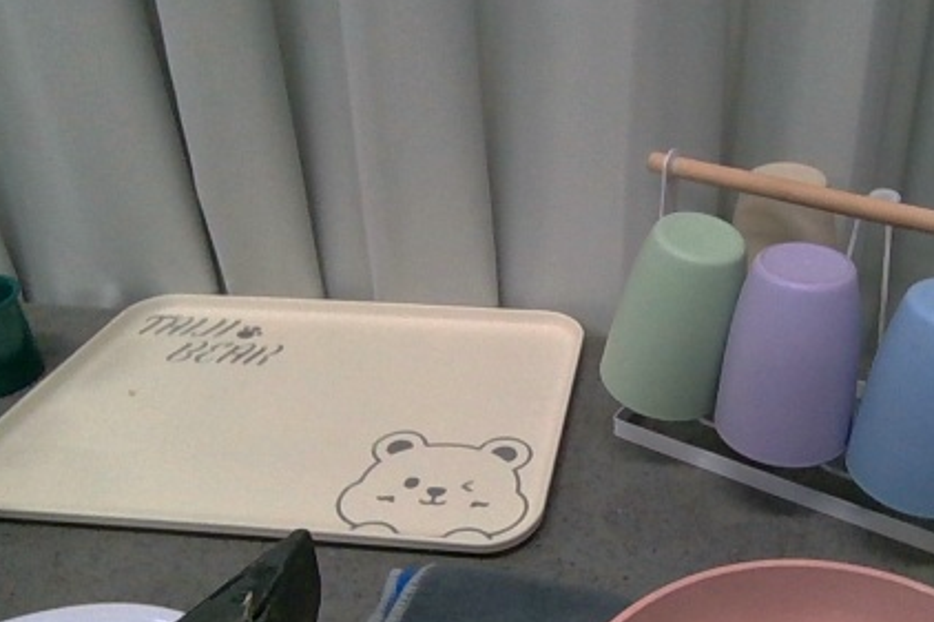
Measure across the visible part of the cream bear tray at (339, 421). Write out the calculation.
Physical size ≈ 38.9 cm
Opposite edges: (25, 397), (559, 436)
Apparent size = sqrt((559 - 25)^2 + (436 - 397)^2) = 535 px
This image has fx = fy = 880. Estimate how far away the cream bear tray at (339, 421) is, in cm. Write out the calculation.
Depth = focal length * physical size / apparent size = 880 * 38.9 / 535 = 64.0 cm
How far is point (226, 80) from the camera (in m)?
0.623
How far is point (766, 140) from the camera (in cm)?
64.5
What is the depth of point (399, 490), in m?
0.550
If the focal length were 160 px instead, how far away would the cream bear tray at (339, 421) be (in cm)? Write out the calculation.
Depth = focal length * physical size / apparent size = 160 * 38.9 / 535 = 11.6 cm
